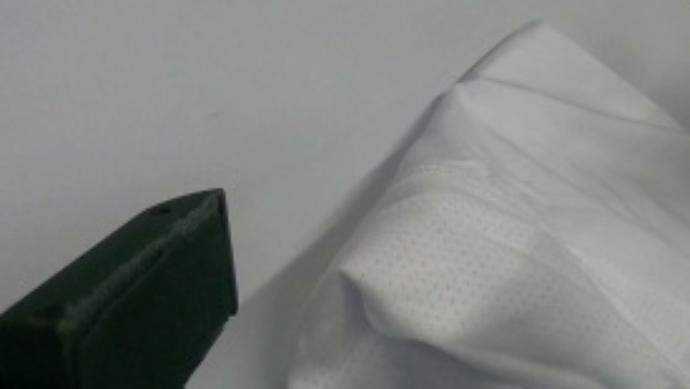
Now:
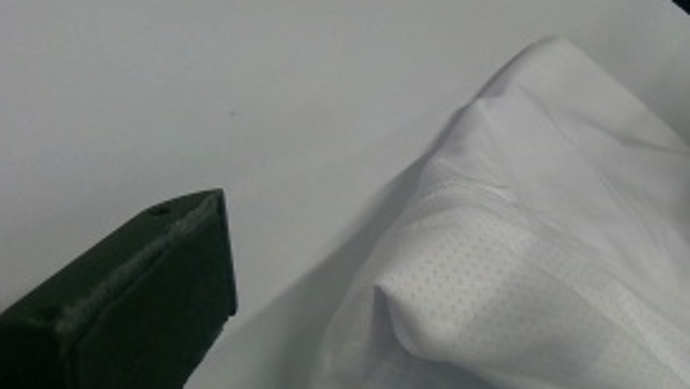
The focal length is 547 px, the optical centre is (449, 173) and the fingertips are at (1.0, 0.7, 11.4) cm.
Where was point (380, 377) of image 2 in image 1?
[356, 357]
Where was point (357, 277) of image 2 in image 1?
[330, 264]
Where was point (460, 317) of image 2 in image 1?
[424, 297]
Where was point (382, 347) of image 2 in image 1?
[358, 329]
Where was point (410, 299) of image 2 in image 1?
[373, 283]
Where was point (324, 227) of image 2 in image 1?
[306, 218]
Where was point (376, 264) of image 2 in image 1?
[346, 251]
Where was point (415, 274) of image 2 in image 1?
[378, 259]
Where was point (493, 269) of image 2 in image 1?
[456, 250]
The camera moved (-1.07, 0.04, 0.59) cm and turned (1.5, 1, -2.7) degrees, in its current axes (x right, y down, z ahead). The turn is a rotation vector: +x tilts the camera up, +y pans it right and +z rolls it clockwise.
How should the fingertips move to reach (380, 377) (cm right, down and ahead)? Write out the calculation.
In image 1: (356, 357)
Lens distortion: small
Without the rotation = (356, 357) rotated by (-1.5, -1, 2.7) degrees = (336, 369)
Disparity in x = 336 − 380 = -44 px
Pixels from centre = 336 − 449 = -113 px
Depth = (focal length × move right − pixels from centre × move ahead) / disparity = (547 × (-1.07) − (-113) × 0.59) / (-44) = (-585.29 − (-66.67)) / (-44) = -518.62 / (-44) = 11.8 cm
Right of the camera = (x − centre x) × depth / focal length = (380 − 449) × 11.8 / 547 = -1.5 cm
Down from the camera = (y − centre y) × depth / focal length = (377 − 173) × 11.8 / 547 = 4.4 cm
Offset = (right, down, depth) − fingertips = (-1.5, 4.4, 11.8) − (1.0, 0.7, 11.4) = (-2.5, 3.7, 0.4) cm
Between the fingers? no
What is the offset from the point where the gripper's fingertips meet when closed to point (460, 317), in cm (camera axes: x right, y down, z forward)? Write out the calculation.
In image 1: (424, 297)
Lens distortion: small
Without the rotation = (424, 297) rotated by (-1.5, -1, 2.7) degrees = (408, 311)
Disparity in x = 408 − 460 = -52 px
Pixels from centre = 408 − 449 = -41 px
Depth = (focal length × move right − pixels from centre × move ahead) / disparity = (547 × (-1.07) − (-41) × 0.59) / (-52) = (-585.29 − (-24.19)) / (-52) = -561.1 / (-52) = 10.8 cm
Right of the camera = (x − centre x) × depth / focal length = (460 − 449) × 10.8 / 547 = 0.2 cm
Down from the camera = (y − centre y) × depth / focal length = (317 − 173) × 10.8 / 547 = 2.8 cm
Offset = (right, down, depth) − fingertips = (0.2, 2.8, 10.8) − (1.0, 0.7, 11.4) = (-0.8, 2.1, -0.6) cm
Between the fingers? no
